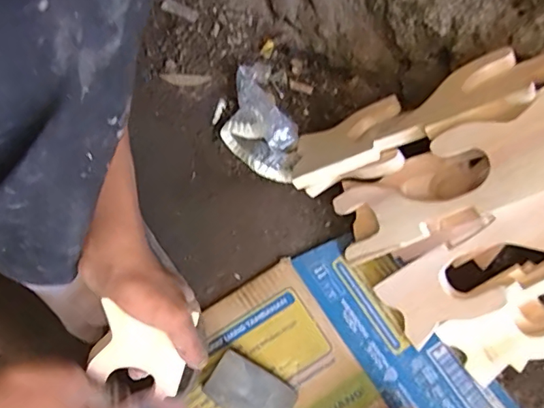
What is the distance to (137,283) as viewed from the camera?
0.316 meters

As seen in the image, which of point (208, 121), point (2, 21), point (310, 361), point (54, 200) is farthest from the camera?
point (208, 121)

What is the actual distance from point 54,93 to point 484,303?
409 millimetres

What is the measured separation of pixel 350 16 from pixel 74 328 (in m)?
0.450

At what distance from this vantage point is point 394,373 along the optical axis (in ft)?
1.631

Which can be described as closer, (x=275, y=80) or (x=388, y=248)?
(x=388, y=248)

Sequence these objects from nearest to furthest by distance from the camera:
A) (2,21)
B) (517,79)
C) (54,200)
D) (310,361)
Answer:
1. (2,21)
2. (54,200)
3. (517,79)
4. (310,361)

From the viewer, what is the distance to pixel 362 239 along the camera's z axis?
0.520 m

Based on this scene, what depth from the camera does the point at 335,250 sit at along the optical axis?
1.761ft

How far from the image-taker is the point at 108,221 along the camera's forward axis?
318mm

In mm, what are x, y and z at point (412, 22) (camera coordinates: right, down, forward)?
(139, -182, 526)

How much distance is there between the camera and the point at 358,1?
55.7cm

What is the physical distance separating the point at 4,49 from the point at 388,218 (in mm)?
391

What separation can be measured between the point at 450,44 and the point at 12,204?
43.1cm

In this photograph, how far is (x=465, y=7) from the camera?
489 mm

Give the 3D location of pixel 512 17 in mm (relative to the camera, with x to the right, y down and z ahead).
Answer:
(213, -165, 480)

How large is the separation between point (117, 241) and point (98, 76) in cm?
15.1

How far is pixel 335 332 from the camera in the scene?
500 millimetres

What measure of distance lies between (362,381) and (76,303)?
29.0 cm

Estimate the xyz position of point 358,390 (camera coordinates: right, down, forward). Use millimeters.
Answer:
(84, 183, 485)

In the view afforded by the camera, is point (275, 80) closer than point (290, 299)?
No

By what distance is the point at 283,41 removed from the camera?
2.059 feet

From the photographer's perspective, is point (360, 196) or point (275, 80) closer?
point (360, 196)
